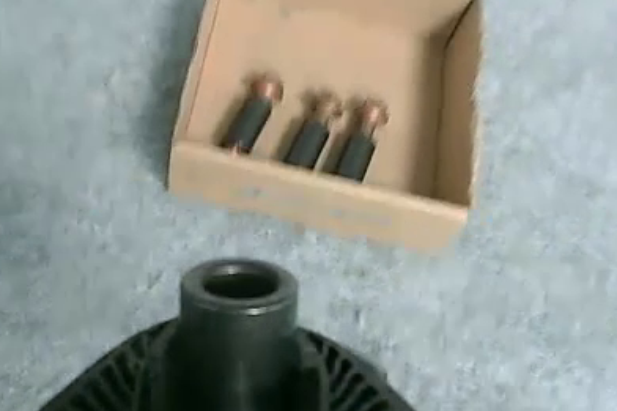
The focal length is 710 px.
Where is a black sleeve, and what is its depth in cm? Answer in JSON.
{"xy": [236, 375], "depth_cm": 10.6}
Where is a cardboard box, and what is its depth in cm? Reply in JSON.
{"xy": [444, 84], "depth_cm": 43.9}
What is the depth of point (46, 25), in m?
0.415
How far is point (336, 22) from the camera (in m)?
0.449
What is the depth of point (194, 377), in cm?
10.7
